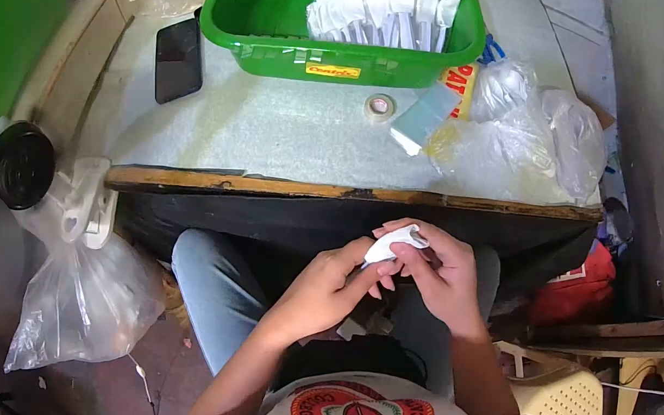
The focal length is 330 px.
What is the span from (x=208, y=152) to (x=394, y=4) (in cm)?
33.7

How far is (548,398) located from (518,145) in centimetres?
51.5

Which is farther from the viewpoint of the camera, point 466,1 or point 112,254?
point 112,254

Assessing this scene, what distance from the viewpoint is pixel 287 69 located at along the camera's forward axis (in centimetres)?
43.4

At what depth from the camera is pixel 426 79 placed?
459 mm

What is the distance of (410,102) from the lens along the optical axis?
0.478 m

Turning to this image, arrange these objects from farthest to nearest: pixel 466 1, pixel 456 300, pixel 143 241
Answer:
pixel 143 241
pixel 466 1
pixel 456 300

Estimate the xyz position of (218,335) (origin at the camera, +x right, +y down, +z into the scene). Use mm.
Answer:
(-200, 215, 518)

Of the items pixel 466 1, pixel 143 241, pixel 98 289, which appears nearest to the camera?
pixel 466 1

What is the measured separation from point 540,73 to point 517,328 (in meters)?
0.995

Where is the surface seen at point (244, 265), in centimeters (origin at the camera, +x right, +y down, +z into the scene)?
(-16.7, 10.9, 61.1)

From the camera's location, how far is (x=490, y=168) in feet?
1.417

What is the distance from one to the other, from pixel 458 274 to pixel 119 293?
576 mm

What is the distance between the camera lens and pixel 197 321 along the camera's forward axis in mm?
530

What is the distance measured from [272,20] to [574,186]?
0.568 meters

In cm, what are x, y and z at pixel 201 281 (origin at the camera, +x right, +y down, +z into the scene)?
(-22.7, 12.5, 53.5)

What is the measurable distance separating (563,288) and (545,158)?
0.847 meters

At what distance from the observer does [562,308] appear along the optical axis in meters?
1.000

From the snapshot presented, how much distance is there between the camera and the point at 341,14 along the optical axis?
0.442 metres

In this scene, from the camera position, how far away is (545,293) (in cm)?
100.6

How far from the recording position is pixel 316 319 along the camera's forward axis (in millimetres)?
306

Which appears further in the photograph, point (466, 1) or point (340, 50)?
point (466, 1)
